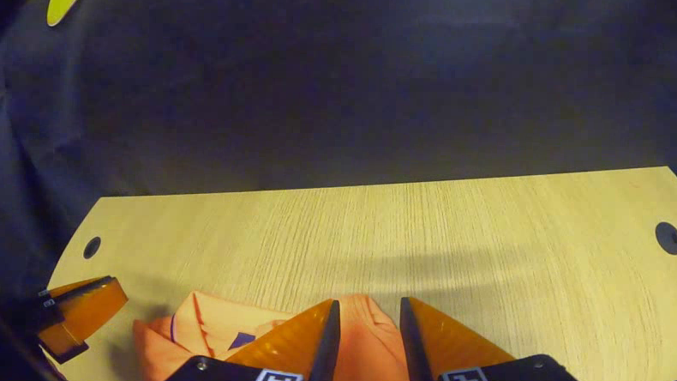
Which is farther away in this picture, the counter at x=506, y=250 or the shirt at x=369, y=378? Answer: Looks like the counter.
The spot at x=434, y=232: less than 0.1 m from camera? Answer yes or no. Answer: no
What distance is the spot at x=260, y=189 from the camera at? Answer: I'd say 0.369 m.
Give the depth of the spot at x=521, y=307 relative to the camera. Answer: The camera is 0.164 m from the spot at x=521, y=307.
Looking at this photo, is the spot at x=331, y=256 farther from the camera than the spot at x=143, y=254? Answer yes or no. Answer: no
So which is further, the spot at x=491, y=65 or the spot at x=517, y=184? Answer: The spot at x=517, y=184 is further away.
How far apart, point to point, are the shirt at x=369, y=378 and the counter at x=506, y=250? Answer: Roughly 0.173 m.
